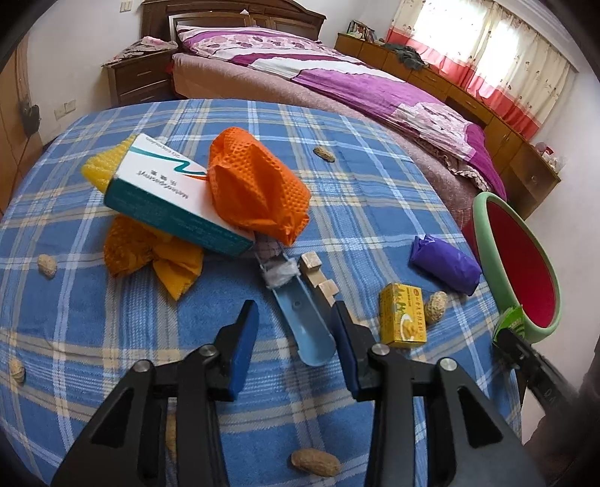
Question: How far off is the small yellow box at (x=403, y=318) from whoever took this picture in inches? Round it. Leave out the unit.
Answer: 5

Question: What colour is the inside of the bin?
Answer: Dark red

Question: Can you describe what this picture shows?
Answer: A two-jawed gripper reaches over a table with a checked cloth, scattered with boxes, crumpled wrappers and small brown lumps, in a bedroom with a bed and wooden furniture behind.

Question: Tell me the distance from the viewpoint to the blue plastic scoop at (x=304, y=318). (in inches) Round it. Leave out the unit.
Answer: 5

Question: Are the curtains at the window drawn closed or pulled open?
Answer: The curtains are drawn closed across the window.

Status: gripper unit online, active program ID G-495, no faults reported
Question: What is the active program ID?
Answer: G-495

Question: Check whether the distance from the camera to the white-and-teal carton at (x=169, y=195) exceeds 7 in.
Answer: no

